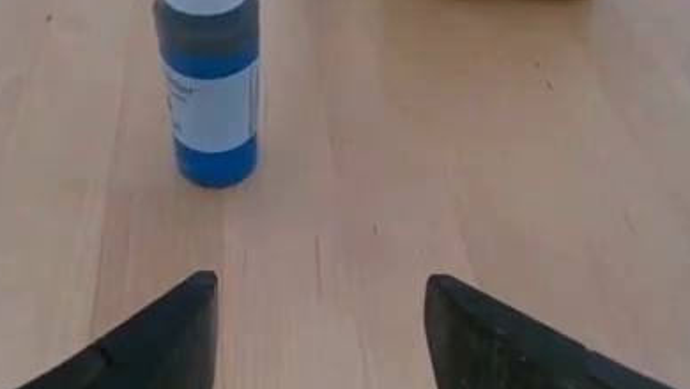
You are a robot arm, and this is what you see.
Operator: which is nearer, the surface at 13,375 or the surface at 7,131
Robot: The surface at 13,375.
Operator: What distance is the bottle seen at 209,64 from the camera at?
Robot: About 0.187 m.
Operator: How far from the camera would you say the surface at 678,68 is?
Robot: About 0.318 m.
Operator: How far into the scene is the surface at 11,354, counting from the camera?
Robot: About 0.174 m.
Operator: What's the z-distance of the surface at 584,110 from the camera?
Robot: About 0.289 m.
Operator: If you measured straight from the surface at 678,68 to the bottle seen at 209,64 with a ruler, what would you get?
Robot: About 0.251 m.
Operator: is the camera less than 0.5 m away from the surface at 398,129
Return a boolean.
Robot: True
